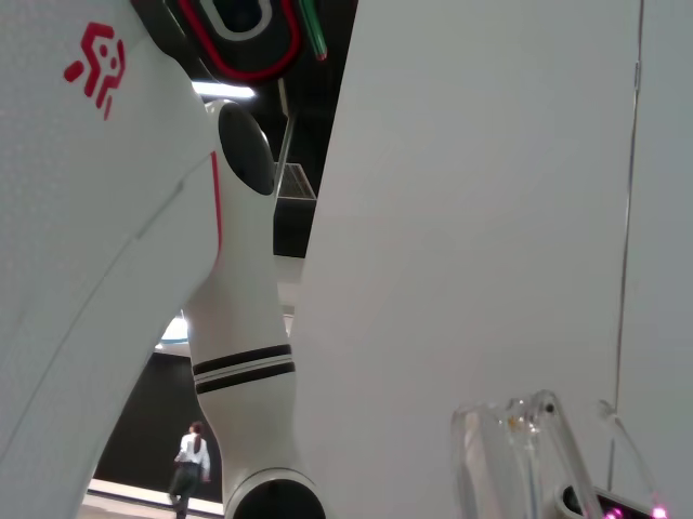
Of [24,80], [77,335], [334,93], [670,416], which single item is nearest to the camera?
[24,80]

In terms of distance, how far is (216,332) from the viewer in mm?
416

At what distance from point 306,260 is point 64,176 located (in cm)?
58.2

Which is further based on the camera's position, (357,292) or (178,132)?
(357,292)

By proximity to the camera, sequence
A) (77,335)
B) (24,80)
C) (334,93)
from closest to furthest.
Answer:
1. (24,80)
2. (77,335)
3. (334,93)

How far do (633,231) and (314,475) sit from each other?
17.68 inches

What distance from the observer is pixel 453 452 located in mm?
695

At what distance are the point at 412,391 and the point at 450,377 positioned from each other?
0.046 metres

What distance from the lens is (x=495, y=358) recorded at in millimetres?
731

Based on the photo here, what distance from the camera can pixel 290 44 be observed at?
27.3cm

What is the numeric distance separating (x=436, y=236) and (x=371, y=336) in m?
0.143

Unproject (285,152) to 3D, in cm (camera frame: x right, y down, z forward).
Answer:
(-35.1, -55.8, 334.9)

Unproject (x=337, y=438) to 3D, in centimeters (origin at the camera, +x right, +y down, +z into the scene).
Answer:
(-1.9, 19.7, 73.1)

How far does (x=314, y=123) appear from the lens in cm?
344.1

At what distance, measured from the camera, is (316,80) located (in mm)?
3240

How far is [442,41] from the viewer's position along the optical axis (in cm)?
85.8

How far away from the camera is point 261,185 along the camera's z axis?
0.429 meters

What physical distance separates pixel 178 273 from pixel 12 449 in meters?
0.126

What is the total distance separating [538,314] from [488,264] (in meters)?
0.079

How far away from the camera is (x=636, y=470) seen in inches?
26.76

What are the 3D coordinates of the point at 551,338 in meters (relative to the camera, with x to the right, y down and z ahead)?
(0.218, 0.085, 0.728)

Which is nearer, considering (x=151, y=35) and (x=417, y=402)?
(x=151, y=35)

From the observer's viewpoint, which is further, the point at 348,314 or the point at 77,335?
the point at 348,314
